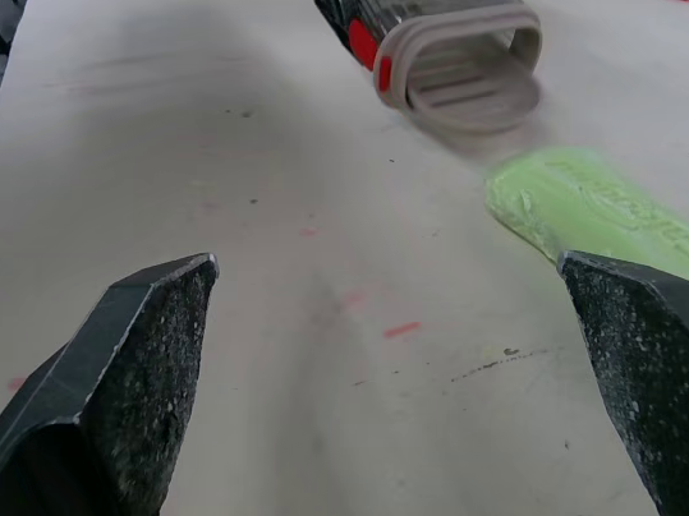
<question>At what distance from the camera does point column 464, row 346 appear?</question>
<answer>0.147 m</answer>
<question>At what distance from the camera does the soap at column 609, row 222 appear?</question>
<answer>0.154 m</answer>
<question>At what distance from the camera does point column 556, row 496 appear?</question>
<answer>0.114 m</answer>
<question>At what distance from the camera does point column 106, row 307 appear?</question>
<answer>0.070 m</answer>
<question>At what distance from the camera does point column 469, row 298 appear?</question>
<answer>0.161 m</answer>
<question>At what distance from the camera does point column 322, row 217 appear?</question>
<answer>0.192 m</answer>
